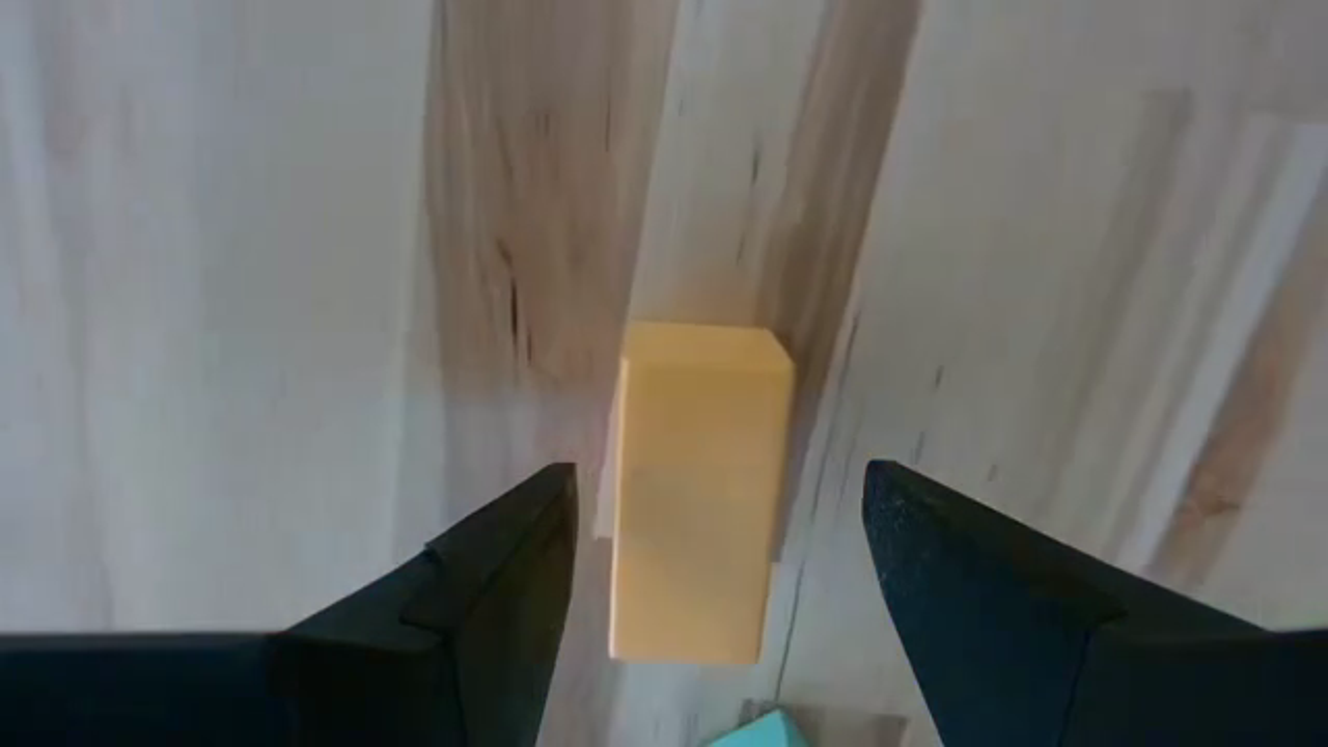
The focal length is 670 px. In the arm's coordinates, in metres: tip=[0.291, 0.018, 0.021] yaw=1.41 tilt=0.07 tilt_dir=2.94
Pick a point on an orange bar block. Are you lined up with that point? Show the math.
Orange bar block: pixel (708, 374)
Spot straight below the gripper: (727, 477)
Error right in the picture ≈ -0.003 m
Error up in the picture ≈ 0.019 m
Picture right, in the arm's axes = (cos(yaw), sin(yaw)) = (cos(1.41), sin(1.41)) = (0.160, 0.987)
Picture up, in the arm's axes = (-sin(yaw), cos(yaw)) = (-0.987, 0.160)
Move = error right × picture right + error up × picture up = -0.003 × (0.160, 0.987) + 0.019 × (-0.987, 0.160) = (-0.019, 0.000) m
Target = tip + move = (0.291, 0.018) + (-0.019, 0.000) = (0.272, 0.018) m
Length of the move = √((-0.019)² + 0.000²) = 0.019 m
Lined up (within 0.02 m)? 0.019 < 0.02, so yes
